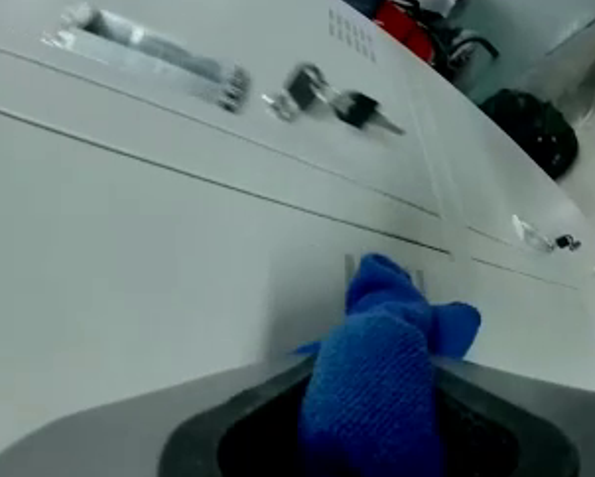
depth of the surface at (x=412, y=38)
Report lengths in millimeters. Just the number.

711

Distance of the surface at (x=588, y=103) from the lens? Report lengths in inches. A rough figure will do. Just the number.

29

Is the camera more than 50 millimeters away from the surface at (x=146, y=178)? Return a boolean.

True

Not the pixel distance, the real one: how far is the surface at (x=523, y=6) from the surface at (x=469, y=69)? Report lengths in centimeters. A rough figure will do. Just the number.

36

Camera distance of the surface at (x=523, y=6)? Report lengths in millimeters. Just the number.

751

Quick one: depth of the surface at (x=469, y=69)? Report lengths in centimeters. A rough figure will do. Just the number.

97

